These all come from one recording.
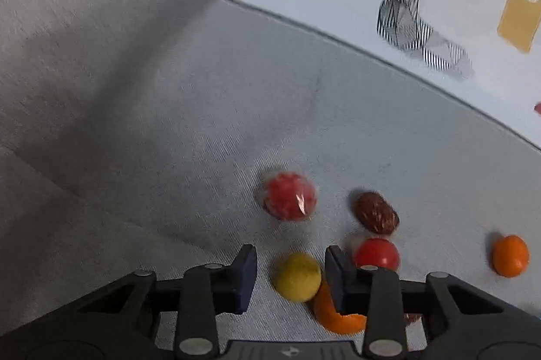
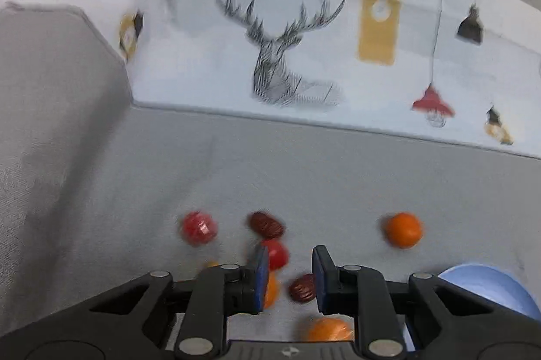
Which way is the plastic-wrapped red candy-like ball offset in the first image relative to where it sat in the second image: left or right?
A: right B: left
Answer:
A
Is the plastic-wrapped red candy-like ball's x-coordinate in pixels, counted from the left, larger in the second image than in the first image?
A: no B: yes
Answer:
A
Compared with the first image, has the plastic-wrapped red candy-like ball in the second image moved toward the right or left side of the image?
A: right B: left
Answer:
B
